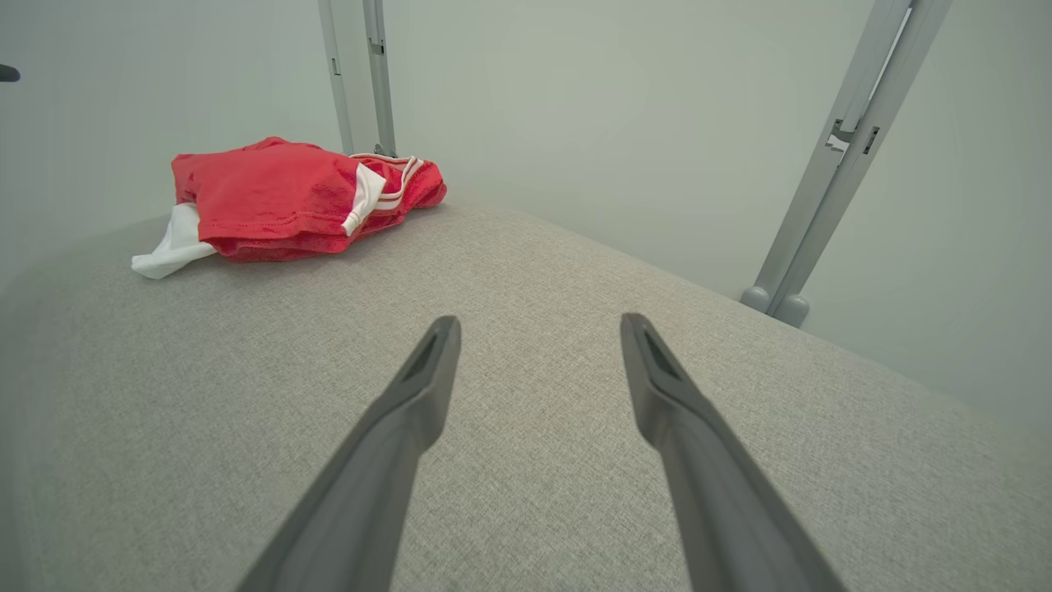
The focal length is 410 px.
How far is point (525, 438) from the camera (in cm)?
22.5
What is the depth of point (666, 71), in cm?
60.1
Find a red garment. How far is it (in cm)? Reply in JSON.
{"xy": [272, 187], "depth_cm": 33.2}
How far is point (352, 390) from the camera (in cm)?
24.8
